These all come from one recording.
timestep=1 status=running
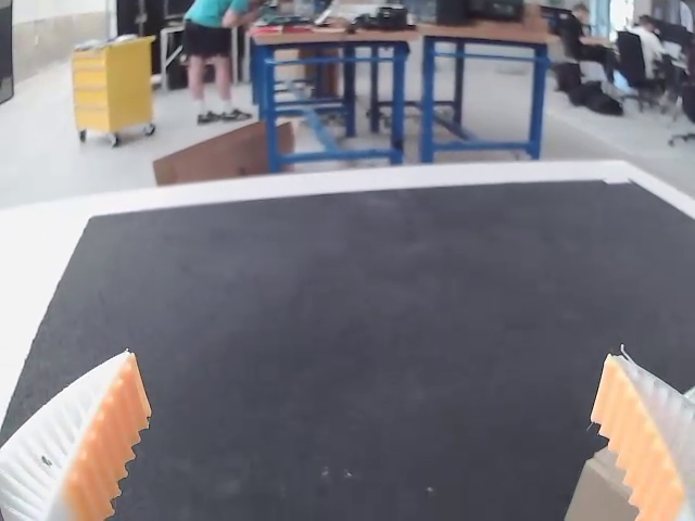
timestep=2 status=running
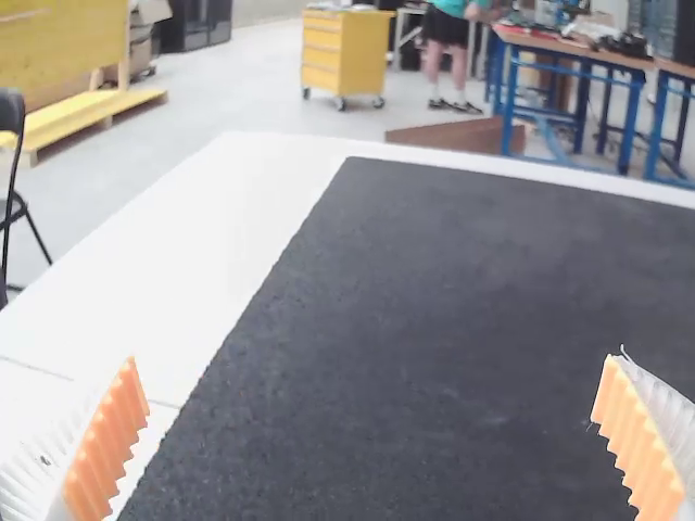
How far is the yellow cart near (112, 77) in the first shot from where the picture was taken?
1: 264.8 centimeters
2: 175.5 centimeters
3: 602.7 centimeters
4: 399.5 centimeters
4

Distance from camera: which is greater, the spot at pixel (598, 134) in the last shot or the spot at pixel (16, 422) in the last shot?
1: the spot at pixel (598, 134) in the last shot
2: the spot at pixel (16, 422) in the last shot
1

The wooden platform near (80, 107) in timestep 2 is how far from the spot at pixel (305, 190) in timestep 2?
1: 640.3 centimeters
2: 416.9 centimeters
2

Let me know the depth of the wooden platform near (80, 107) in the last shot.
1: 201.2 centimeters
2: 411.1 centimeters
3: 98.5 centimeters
2

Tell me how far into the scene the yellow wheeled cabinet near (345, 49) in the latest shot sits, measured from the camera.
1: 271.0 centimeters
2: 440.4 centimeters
2

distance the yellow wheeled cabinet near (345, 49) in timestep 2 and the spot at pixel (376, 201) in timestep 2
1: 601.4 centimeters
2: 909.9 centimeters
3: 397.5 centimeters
3

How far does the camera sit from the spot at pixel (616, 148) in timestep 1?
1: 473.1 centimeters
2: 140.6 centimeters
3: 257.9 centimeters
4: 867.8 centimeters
1

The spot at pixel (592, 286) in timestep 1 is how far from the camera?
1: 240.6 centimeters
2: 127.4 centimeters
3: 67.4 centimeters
3

